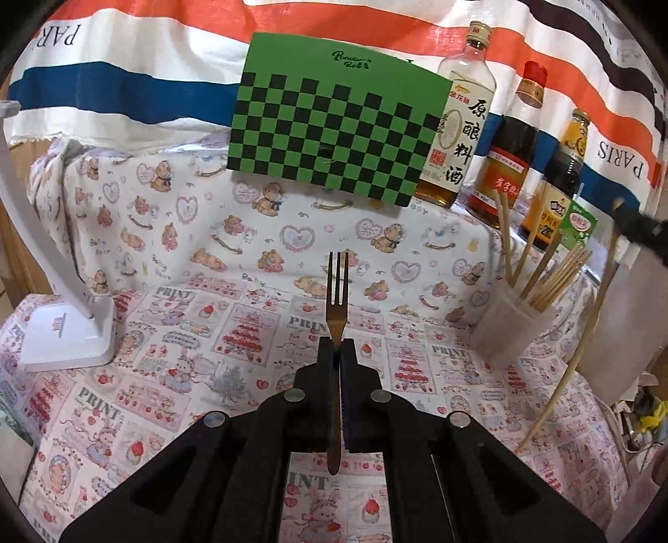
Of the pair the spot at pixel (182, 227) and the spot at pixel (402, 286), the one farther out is the spot at pixel (402, 286).
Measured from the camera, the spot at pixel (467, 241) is 26.9 cm away.
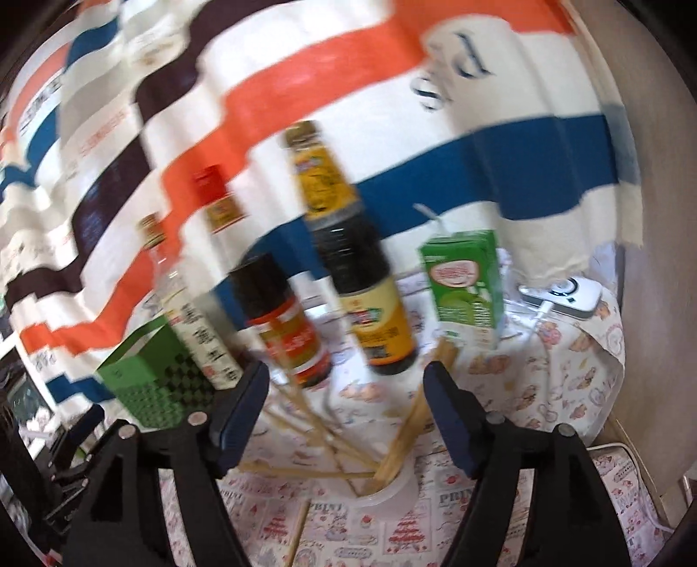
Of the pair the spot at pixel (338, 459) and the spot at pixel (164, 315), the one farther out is the spot at pixel (164, 315).
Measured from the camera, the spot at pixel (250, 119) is 18.9 cm away.
